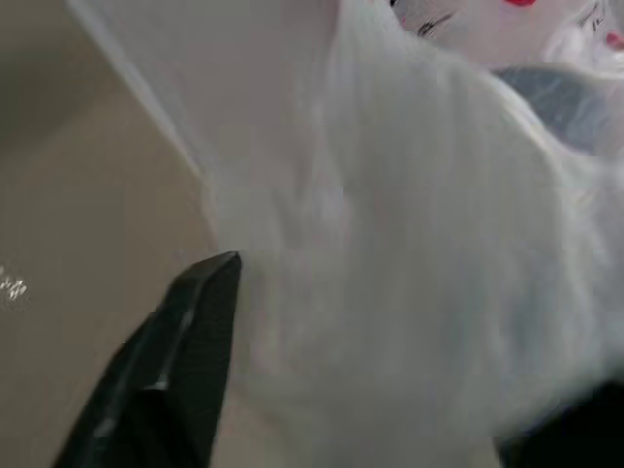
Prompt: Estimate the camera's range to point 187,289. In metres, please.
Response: 0.077 m.

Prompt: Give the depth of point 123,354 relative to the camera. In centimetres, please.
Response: 6.6 cm.

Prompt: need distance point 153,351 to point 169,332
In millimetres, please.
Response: 4 mm.

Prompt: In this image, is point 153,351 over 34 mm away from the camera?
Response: Yes.

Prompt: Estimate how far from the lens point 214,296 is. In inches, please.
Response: 3.2 in.

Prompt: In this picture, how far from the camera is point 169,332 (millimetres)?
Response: 68 mm.

